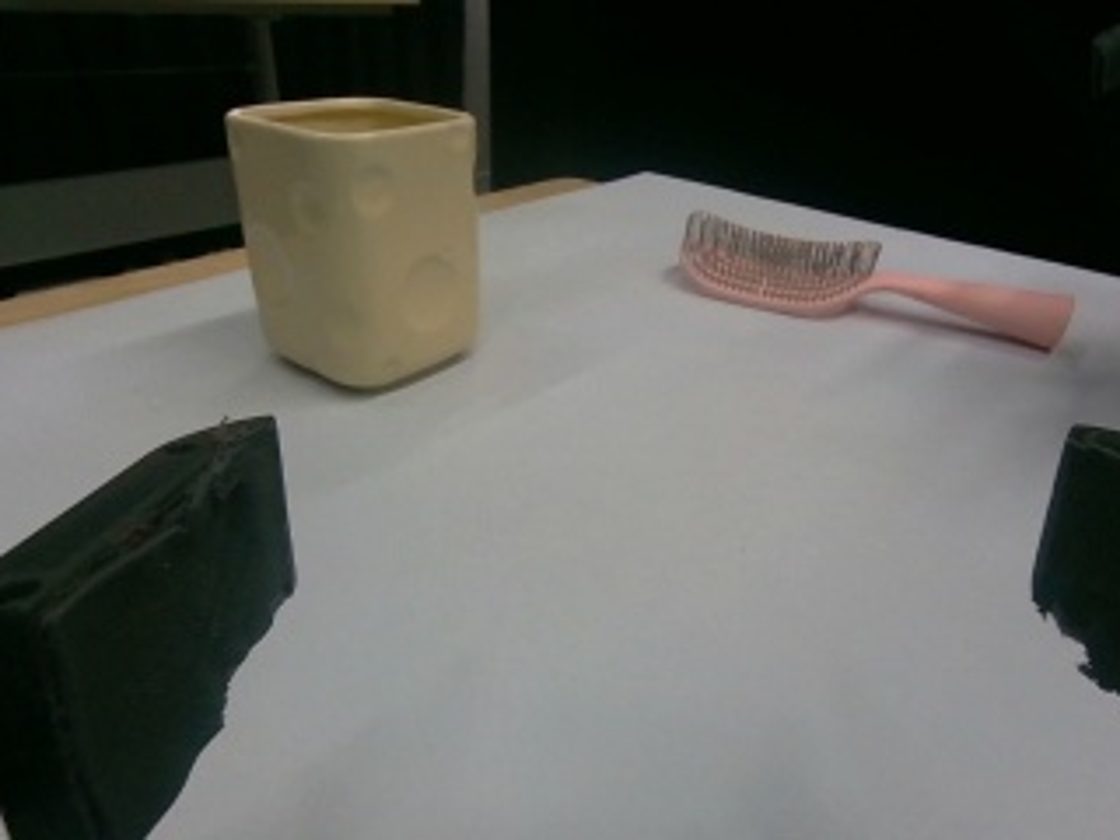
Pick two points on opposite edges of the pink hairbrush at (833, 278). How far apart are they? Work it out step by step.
True span: about 21.8 cm
Opposite edges: (684, 253), (1067, 318)
Apparent span = sqrt((1067 - 684)^2 + (318 - 253)^2) = 388 px
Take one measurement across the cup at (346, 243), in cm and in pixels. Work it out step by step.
True span: about 9.8 cm
Opposite edges: (247, 247), (478, 238)
Apparent span = sqrt((478 - 247)^2 + (247 - 238)^2) = 231 px
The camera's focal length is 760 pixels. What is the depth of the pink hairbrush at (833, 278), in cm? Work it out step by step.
Depth = focal length * true span / apparent span = 760 * 21.8 / 388 = 42.7 cm
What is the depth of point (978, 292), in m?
0.43
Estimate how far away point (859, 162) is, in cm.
93.8
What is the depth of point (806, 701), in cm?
20.5
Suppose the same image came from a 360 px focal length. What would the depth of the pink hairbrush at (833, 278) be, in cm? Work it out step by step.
Depth = focal length * true span / apparent span = 360 * 21.8 / 388 = 20.2 cm
